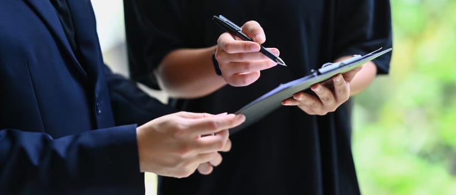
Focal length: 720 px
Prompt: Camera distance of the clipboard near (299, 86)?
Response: 1060 millimeters, roughly.

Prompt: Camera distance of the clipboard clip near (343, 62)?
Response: 1075 millimeters, roughly.

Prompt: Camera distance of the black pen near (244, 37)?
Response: 1160 millimeters, roughly.

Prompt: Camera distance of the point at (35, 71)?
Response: 1078 millimeters, roughly.

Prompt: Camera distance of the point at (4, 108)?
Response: 1060 millimeters, roughly.

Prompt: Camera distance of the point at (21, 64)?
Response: 1059 millimeters, roughly.

